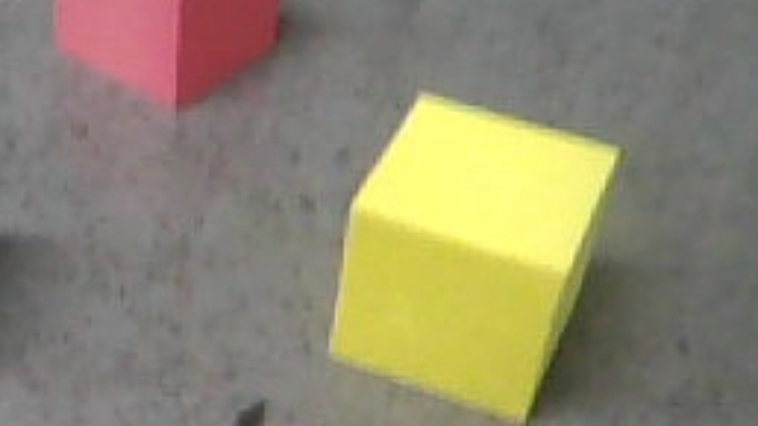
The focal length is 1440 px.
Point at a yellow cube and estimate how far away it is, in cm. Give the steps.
Location: (474, 215)
Edge pixels: (424, 385), (504, 118)
Span in the image = sqrt((504 - 424)^2 + (385 - 118)^2) = 279 px
True span: about 8.1 cm
Distance = focal length * true span / span in the image = 1440 * 8.1 / 279 = 41.8 cm
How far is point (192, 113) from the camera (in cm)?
52.3
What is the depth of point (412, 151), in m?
0.409
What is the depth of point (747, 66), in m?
0.560
